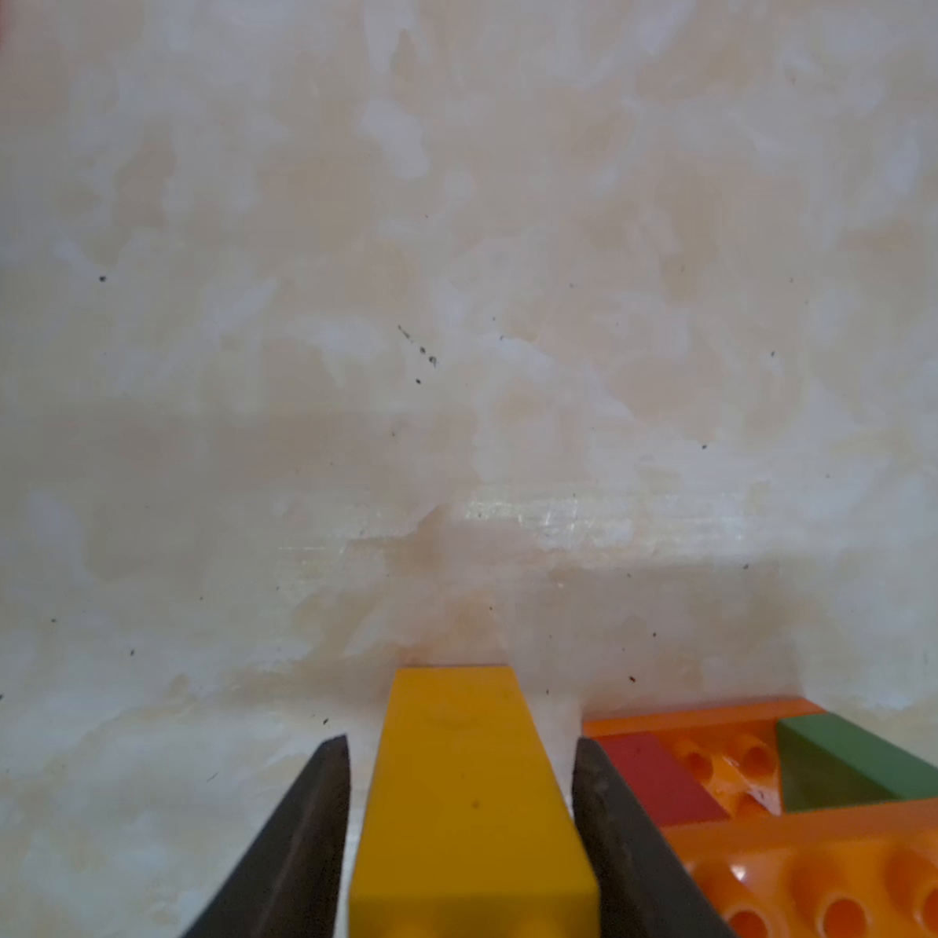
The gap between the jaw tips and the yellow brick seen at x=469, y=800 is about 14 mm.
